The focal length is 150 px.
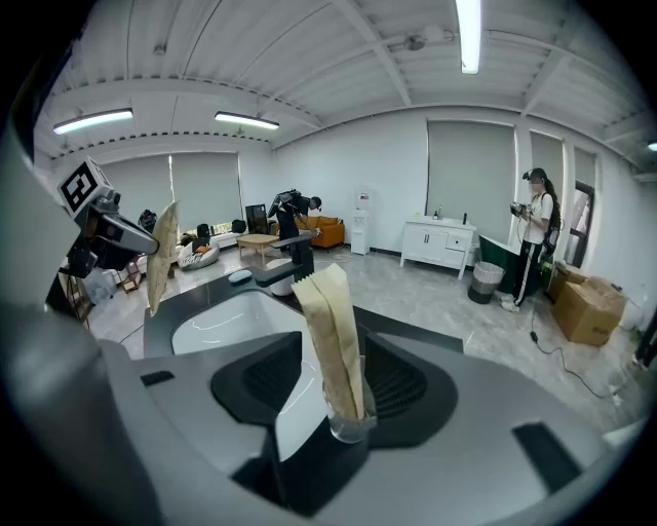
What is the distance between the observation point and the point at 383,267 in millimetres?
2434

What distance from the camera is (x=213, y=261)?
108.31 inches

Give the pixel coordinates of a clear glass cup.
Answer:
(348, 415)

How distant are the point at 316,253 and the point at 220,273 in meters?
1.859

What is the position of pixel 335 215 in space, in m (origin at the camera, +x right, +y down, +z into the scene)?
(0.022, -1.010, 3.471)

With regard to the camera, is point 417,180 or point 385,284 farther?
point 417,180

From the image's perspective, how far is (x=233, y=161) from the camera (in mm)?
3336

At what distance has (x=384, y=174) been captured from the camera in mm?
2607

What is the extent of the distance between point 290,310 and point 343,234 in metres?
3.164

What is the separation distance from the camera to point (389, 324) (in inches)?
13.24

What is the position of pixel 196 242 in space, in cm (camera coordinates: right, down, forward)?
(-312.7, -37.1, 283.2)

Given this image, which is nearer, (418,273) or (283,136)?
(418,273)

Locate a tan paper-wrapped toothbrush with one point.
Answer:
(334, 327)

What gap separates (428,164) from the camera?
2163 mm

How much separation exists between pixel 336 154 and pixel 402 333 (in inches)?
142.75

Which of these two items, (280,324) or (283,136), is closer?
(280,324)

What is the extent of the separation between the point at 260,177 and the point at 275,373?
5.101 metres

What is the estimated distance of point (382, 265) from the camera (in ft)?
8.219

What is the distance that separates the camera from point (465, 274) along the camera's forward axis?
202.1 cm
